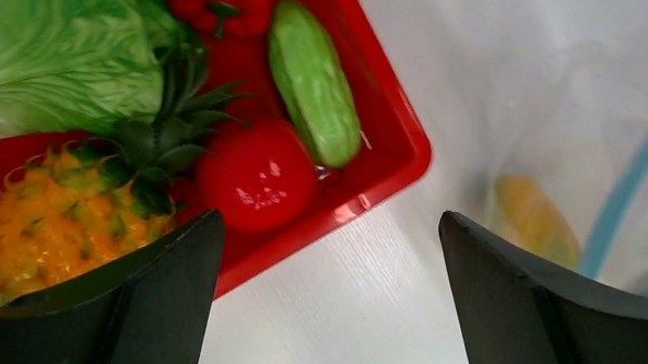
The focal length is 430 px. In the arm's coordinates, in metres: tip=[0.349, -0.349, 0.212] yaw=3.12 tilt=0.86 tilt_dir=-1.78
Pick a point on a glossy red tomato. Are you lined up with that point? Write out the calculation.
Glossy red tomato: pixel (257, 177)
Where the gripper would land, going straight down: (295, 193)
Gap right in the image ≈ -0.024 m
Gap up in the image ≈ 0.010 m
Image right, in the arm's axes = (cos(yaw), sin(yaw)) = (cos(3.12), sin(3.12)) = (-1.000, 0.022)
Image up, in the arm's axes = (-sin(yaw), cos(yaw)) = (-0.022, -1.000)
Move = gap right × image right + gap up × image up = -0.024 × (-1.000, 0.022) + 0.010 × (-0.022, -1.000) = (0.024, -0.011) m
Goal = tip + move = (0.349, -0.349) + (0.024, -0.011) = (0.373, -0.360) m
Distance to move = √(0.024² + (-0.011)²) = 0.026 m
Lined up (within 0.02 m)? 0.026 ≥ 0.02, so no
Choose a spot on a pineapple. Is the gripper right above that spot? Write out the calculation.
Pineapple: pixel (90, 202)
Where the gripper would land, going straight down: (295, 193)
Gap right in the image ≈ -0.112 m
Gap up in the image ≈ -0.002 m
Image right, in the arm's axes = (cos(yaw), sin(yaw)) = (cos(3.12), sin(3.12)) = (-1.000, 0.022)
Image up, in the arm's axes = (-sin(yaw), cos(yaw)) = (-0.022, -1.000)
Move = gap right × image right + gap up × image up = -0.112 × (-1.000, 0.022) + (-0.002) × (-0.022, -1.000) = (0.112, 0.000) m
Goal = tip + move = (0.349, -0.349) + (0.112, 0.000) = (0.461, -0.349) m
Distance to move = √(0.112² + 0.000²) = 0.112 m
Lined up (within 0.02 m)? 0.112 ≥ 0.02, so no
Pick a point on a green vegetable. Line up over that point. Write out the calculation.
Green vegetable: pixel (306, 66)
Where the gripper would land, going straight down: (295, 193)
Gap right in the image ≈ 0.009 m
Gap up in the image ≈ 0.084 m
Image right, in the arm's axes = (cos(yaw), sin(yaw)) = (cos(3.12), sin(3.12)) = (-1.000, 0.022)
Image up, in the arm's axes = (-sin(yaw), cos(yaw)) = (-0.022, -1.000)
Move = gap right × image right + gap up × image up = 0.009 × (-1.000, 0.022) + 0.084 × (-0.022, -1.000) = (-0.011, -0.084) m
Goal = tip + move = (0.349, -0.349) + (-0.011, -0.084) = (0.338, -0.433) m
Distance to move = √((-0.011)² + (-0.084)²) = 0.085 m
Lined up already (within 0.02 m)? 0.085 ≥ 0.02, so no
